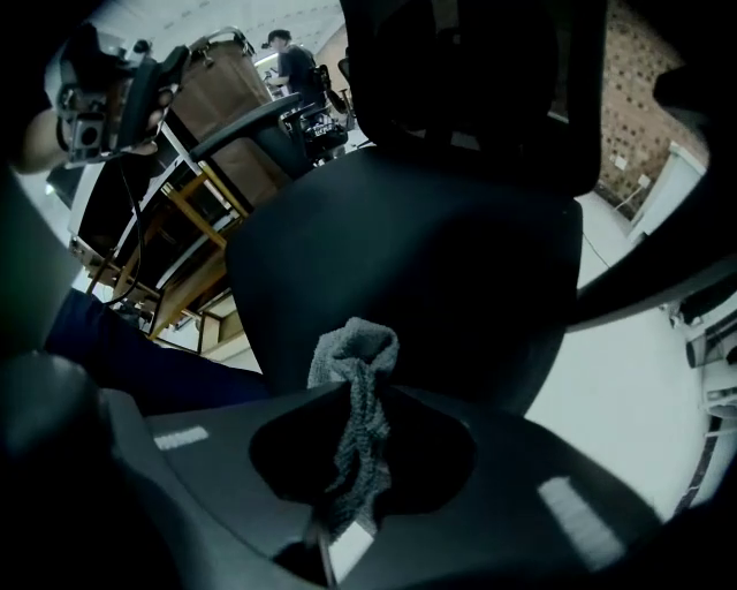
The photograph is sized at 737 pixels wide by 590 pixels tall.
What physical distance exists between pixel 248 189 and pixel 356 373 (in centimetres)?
76.7

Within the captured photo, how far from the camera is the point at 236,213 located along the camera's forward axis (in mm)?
550

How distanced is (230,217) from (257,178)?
19.5 centimetres

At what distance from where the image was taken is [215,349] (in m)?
0.663

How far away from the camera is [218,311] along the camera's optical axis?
0.850 m

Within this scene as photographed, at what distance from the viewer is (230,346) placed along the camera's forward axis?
0.687 m

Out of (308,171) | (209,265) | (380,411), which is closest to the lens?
(380,411)

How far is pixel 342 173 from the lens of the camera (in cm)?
29.7

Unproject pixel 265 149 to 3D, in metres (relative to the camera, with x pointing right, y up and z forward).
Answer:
(-0.227, 0.317, 0.277)

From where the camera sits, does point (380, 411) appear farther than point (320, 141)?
No

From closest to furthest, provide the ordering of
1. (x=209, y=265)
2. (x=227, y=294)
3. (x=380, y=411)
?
(x=380, y=411)
(x=209, y=265)
(x=227, y=294)

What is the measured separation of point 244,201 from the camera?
538 mm

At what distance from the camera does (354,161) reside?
0.315 meters

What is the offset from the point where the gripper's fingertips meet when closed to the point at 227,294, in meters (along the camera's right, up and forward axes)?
(-0.780, 0.058, 0.697)

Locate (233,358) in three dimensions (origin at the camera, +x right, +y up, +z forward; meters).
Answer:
(-0.729, -0.339, 0.757)

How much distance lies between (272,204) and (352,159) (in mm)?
197

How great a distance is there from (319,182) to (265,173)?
468mm

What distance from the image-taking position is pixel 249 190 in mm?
527

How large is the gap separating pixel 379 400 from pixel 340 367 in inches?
1.25

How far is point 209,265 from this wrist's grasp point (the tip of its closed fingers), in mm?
753

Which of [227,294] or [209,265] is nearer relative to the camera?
[209,265]

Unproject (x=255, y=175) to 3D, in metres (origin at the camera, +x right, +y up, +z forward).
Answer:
(-0.434, 0.452, 0.510)

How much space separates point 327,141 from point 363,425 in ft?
4.428

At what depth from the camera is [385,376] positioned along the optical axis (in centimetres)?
10.5
